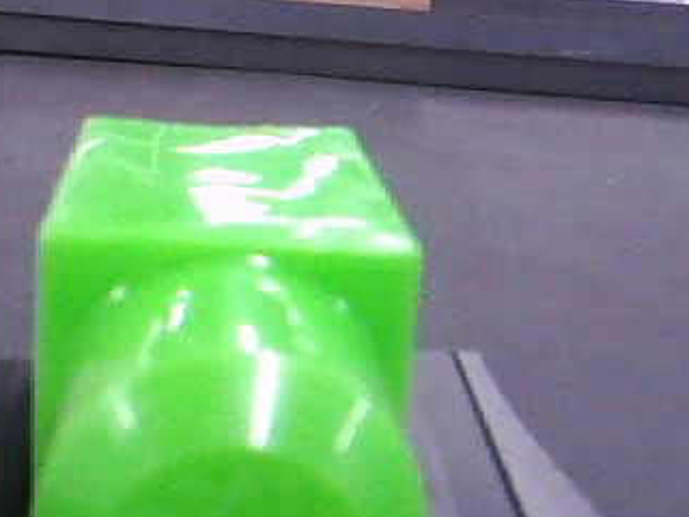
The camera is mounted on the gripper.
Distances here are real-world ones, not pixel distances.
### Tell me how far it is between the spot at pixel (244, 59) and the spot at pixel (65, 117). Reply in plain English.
Approximately 0.217 m.

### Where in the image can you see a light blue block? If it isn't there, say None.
None

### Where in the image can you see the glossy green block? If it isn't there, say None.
(222, 278)

